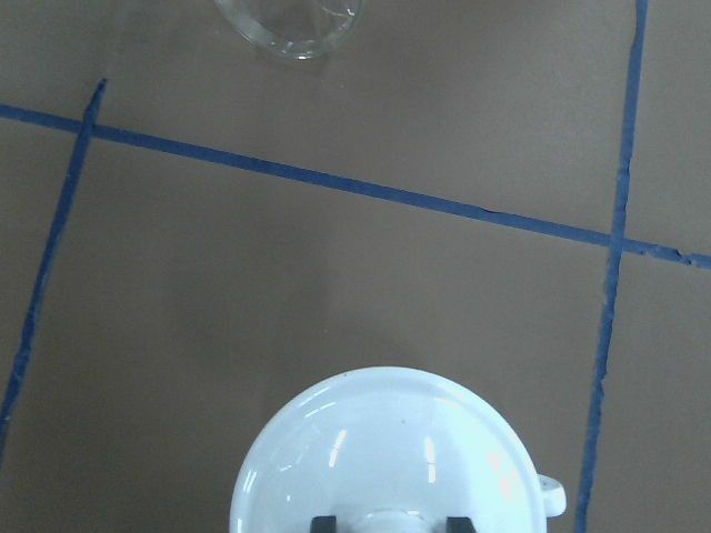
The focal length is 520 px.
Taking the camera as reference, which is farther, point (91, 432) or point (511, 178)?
point (511, 178)

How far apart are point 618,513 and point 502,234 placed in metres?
0.210

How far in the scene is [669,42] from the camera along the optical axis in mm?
411

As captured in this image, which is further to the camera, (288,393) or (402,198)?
(402,198)

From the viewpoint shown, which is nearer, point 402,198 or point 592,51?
point 402,198

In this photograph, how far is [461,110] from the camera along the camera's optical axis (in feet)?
1.292

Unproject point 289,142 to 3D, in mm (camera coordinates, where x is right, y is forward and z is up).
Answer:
(-50, 384, 94)

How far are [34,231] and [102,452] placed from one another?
162mm

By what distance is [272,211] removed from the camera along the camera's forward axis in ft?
1.233

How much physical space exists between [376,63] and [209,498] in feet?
1.099

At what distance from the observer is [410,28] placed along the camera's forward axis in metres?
0.402

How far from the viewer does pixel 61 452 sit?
13.59 inches

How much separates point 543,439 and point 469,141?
222 millimetres

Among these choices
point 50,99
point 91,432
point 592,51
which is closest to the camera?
point 91,432

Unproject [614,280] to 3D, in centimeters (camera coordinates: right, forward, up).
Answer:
(19.0, 38.0, -0.8)

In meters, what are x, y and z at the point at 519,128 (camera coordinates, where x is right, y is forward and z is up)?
(0.124, 0.394, 0.108)

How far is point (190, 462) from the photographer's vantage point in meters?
0.348

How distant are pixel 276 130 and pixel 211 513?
0.893 feet

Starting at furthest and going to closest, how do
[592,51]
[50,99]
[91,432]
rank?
[592,51]
[50,99]
[91,432]

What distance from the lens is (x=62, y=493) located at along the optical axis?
0.342 meters

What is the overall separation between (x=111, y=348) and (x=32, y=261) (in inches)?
3.31

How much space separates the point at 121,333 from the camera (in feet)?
1.173

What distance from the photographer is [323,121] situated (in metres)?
0.388
